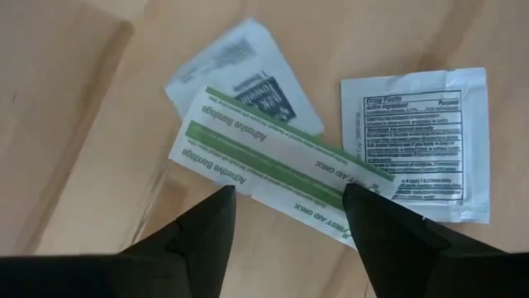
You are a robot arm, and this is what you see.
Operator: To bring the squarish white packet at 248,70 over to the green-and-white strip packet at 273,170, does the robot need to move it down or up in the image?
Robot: Down
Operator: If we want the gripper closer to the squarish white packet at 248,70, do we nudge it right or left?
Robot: Left
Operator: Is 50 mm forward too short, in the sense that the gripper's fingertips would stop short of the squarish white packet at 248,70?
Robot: No
